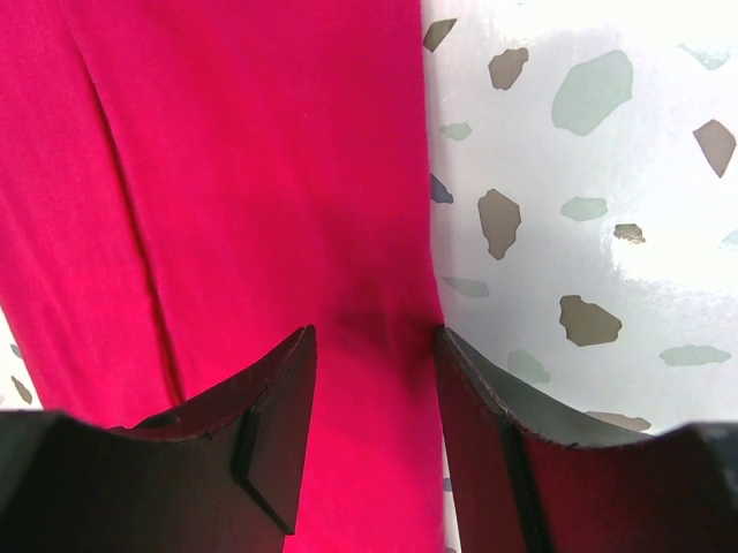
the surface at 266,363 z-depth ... 4.3 in.
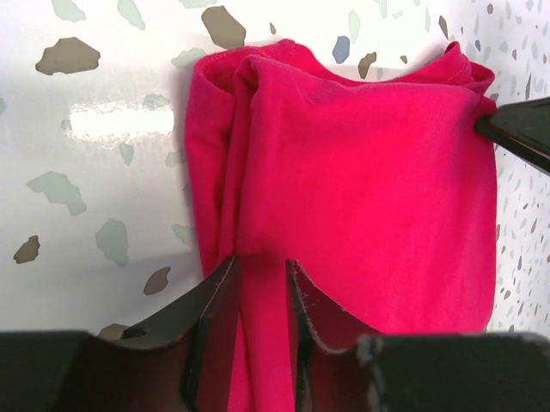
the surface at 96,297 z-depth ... 5.1 in.
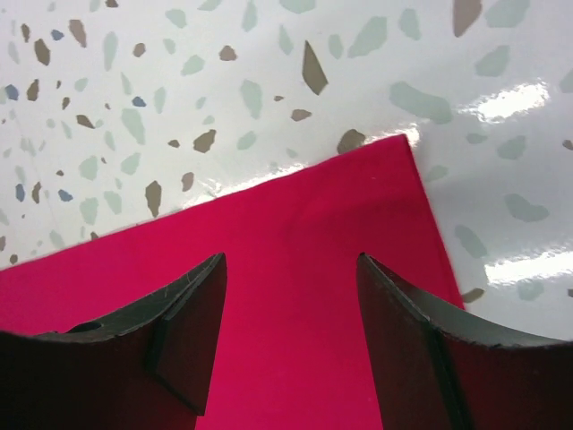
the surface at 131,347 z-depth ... 2.5 in.
